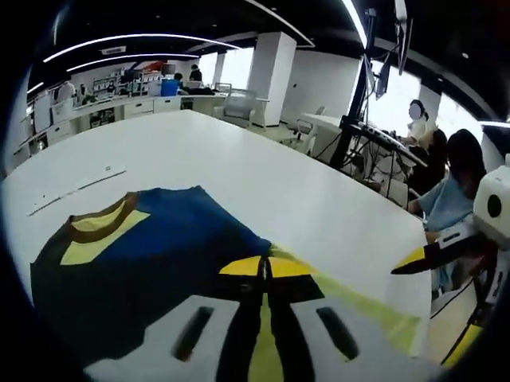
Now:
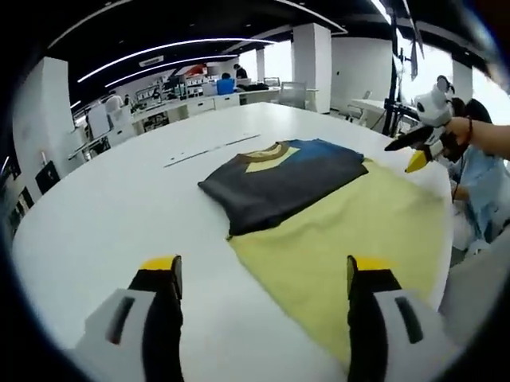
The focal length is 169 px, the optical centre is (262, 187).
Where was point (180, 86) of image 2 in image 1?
[135, 81]
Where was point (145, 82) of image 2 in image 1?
[106, 71]
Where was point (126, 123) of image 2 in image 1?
[65, 119]
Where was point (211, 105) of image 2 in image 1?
[150, 107]
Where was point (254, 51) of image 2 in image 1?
[216, 54]
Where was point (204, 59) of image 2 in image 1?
[165, 56]
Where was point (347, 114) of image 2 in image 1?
[296, 129]
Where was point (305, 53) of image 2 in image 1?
[265, 62]
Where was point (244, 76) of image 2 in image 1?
[197, 79]
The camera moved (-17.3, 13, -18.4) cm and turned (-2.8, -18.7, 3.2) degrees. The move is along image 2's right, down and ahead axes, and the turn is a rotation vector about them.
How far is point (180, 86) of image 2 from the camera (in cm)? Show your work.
Same point in image 1: (135, 81)
Lens distortion: too large to triangulate
Depth ~ 436.1 cm
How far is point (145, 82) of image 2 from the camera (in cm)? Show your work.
Same point in image 1: (106, 71)
Lens distortion: too large to triangulate
Depth ~ 430.1 cm
